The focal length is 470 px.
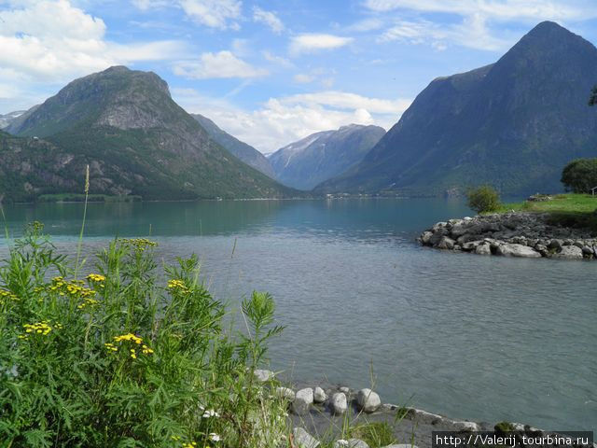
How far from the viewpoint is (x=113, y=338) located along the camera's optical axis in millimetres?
6676

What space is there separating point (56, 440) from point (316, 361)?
13588 mm

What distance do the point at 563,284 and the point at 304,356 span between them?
2327 cm

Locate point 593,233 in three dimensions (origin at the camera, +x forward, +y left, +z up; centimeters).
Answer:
(5088, -3195, -106)

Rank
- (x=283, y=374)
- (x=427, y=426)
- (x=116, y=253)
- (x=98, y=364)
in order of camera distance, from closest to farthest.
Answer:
(x=98, y=364), (x=116, y=253), (x=427, y=426), (x=283, y=374)

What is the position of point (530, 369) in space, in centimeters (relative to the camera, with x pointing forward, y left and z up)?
(1755, -865, -541)

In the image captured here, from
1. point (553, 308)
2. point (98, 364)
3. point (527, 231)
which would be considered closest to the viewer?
point (98, 364)

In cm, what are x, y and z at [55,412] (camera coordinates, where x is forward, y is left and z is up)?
(588, 304, -235)

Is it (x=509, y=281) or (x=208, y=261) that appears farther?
(x=208, y=261)

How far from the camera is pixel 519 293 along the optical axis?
30.7 meters

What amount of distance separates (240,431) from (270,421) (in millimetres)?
587

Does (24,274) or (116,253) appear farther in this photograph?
(116,253)

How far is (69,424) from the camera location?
17.1ft

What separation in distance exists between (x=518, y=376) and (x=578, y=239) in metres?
38.9

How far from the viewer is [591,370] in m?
17.4

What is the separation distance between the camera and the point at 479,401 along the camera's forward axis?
14.9m

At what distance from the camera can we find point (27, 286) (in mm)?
6523

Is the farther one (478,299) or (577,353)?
(478,299)

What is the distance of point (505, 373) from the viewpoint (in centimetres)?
1711

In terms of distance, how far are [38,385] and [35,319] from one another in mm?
1136

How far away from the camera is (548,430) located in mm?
12938

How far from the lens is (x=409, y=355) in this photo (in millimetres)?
19188

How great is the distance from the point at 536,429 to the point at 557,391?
3.94m
